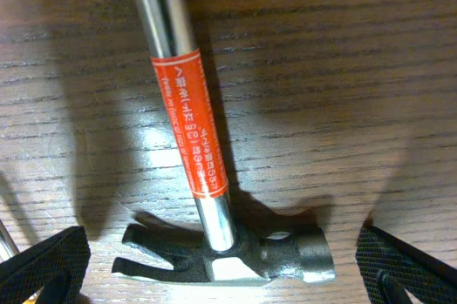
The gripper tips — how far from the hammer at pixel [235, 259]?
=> The fingertips are 1.5 cm from the hammer at pixel [235, 259].
